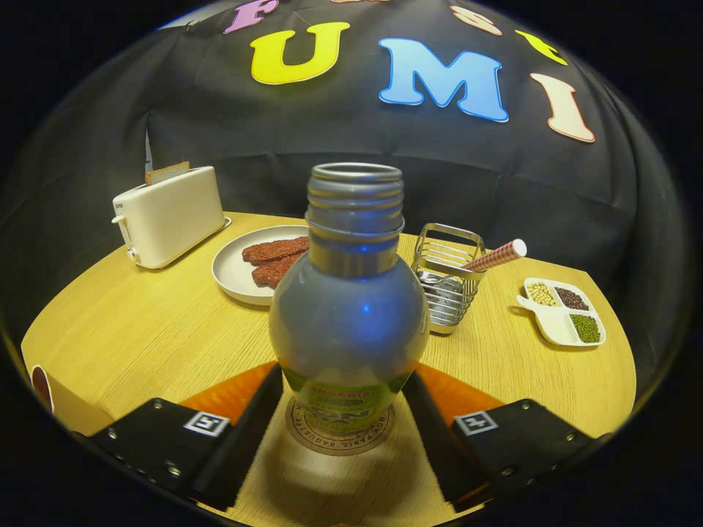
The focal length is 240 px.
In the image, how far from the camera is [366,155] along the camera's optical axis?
502mm

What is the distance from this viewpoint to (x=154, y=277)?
32.3cm

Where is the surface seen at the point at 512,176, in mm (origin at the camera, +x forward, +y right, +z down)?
(411, 359, -227)

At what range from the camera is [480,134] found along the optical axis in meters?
0.391

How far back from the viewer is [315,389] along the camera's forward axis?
0.082 m

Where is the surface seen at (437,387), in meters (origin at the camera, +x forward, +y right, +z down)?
(0.101, 0.045, 0.072)

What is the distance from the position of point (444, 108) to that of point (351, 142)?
0.237 meters

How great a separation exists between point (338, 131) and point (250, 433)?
60.8 centimetres

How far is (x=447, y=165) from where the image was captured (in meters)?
0.456

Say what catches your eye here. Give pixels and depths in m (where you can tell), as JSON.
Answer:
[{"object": "round printed coaster", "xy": [340, 441], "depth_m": 0.121}, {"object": "round wooden table", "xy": [163, 329], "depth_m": 0.221}, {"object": "wire holder", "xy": [449, 282]}, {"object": "cup", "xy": [44, 387]}, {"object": "white toaster", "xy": [168, 216], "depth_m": 0.327}]

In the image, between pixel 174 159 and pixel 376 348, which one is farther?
pixel 174 159

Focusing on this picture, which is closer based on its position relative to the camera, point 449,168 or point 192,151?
point 449,168

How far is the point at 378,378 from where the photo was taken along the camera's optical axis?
76mm

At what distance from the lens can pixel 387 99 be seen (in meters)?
0.411

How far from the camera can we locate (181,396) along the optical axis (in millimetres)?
147

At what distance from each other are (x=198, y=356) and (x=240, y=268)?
17.4 cm

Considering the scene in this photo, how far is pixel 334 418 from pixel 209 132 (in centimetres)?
87.7

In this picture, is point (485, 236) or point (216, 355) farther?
point (485, 236)
